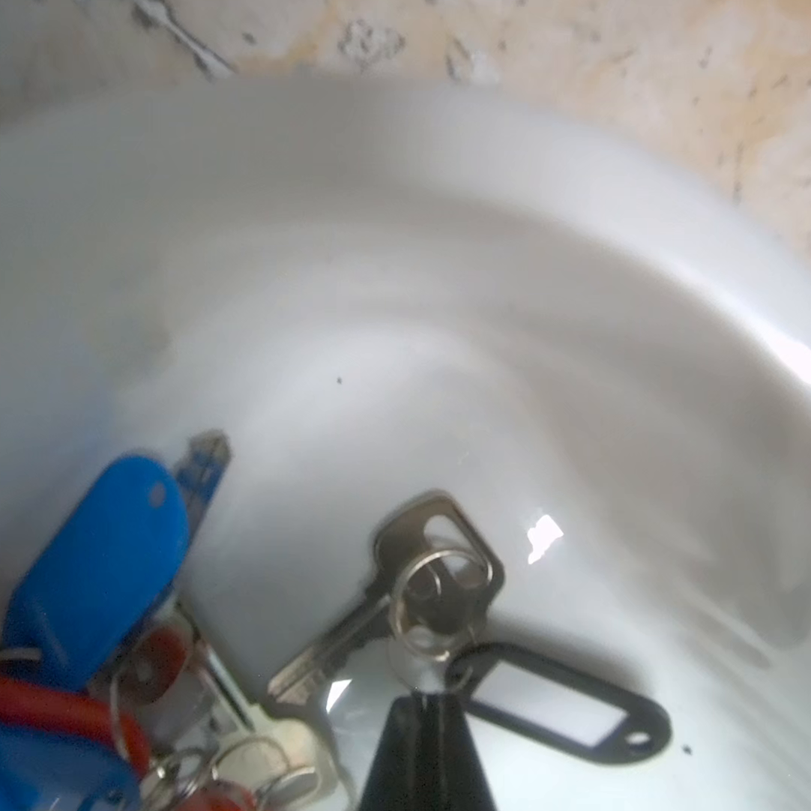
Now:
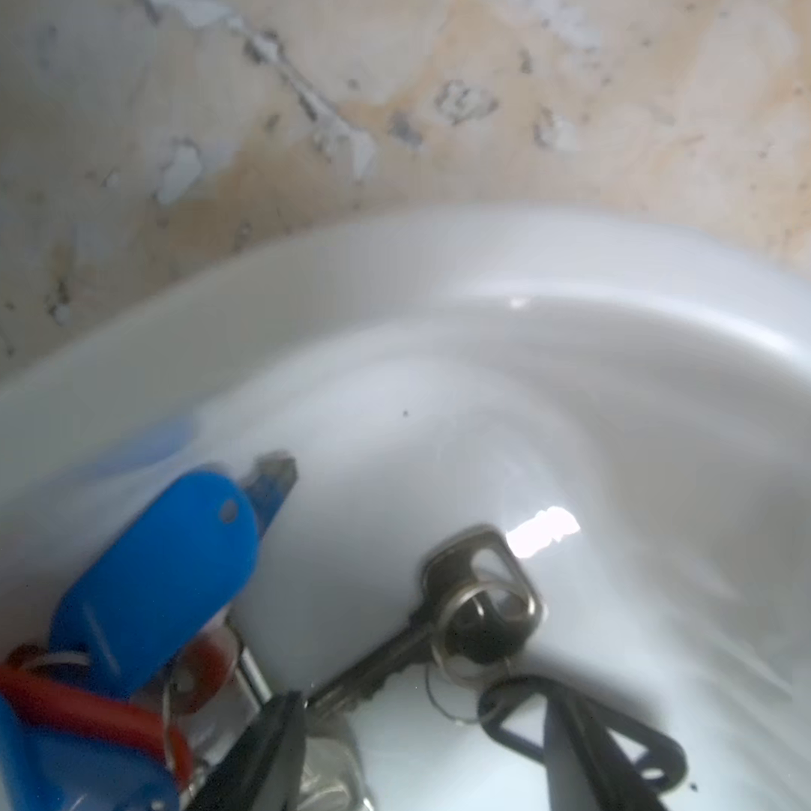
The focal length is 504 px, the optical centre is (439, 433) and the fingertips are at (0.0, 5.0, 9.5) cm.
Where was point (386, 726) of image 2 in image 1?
[354, 703]
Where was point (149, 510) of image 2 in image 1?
[87, 498]
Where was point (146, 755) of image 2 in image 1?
[104, 747]
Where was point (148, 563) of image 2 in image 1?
[87, 556]
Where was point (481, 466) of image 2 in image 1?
[430, 428]
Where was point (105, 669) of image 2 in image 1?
[55, 663]
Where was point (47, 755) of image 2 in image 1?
[6, 752]
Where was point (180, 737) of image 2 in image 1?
[135, 729]
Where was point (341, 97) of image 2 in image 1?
[238, 53]
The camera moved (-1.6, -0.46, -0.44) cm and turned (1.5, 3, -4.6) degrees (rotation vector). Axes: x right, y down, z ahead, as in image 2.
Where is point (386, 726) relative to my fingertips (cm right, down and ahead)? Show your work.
Same point in image 1: (354, 703)
Lens distortion: small
Corrected for the turn = (354, 703) rotated by (-1.5, -3, 4.6) degrees = (303, 714)
Parallax in x = 303 - 386 = -83 px
Pixels from centre = 303 - 439 = -136 px
Depth = (focal length · move right - pixels from centre · move ahead) / parallax = (504 · (-1.6) - (-136) · (-0.44)) / (-83) = (-806.4 - 59.84) / (-83) = -866.24 / (-83) = 10.4 cm
Right of the camera ≈ -1.1 cm
Down from the camera ≈ 5.7 cm
Offset = (right, down, depth) - fingertips = (-1.1, 5.7, 10.4) - (0.0, 5.0, 9.5) = (-1.1, 0.7, 0.9) cm
Between the fingers? maybe
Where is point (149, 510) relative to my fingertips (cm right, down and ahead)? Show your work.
Same point in image 1: (87, 498)
Lens distortion: small
Corrected for the turn = (87, 498) rotated by (-1.5, -3, 4.6) degrees = (40, 484)
Parallax in x = 40 - 149 = -109 px
Pixels from centre = 40 - 439 = -399 px
Depth = (focal length · move right - pixels from centre · move ahead) / parallax = (504 · (-1.6) - (-399) · (-0.44)) / (-109) = (-806.4 - 175.56) / (-109) = -981.96 / (-109) = 9.0 cm
Right of the camera = (x - centre x) · depth / focal length = (149 - 439) · 9.0 / 504 = -5.2 cm
Down from the camera = (y - centre y) · depth / focal length = (510 - 433) · 9.0 / 504 = 1.4 cm
Offset = (right, down, depth) - fingertips = (-5.2, 1.4, 9.0) - (0.0, 5.0, 9.5) = (-5.2, -3.6, -0.5) cm
Between the fingers? no
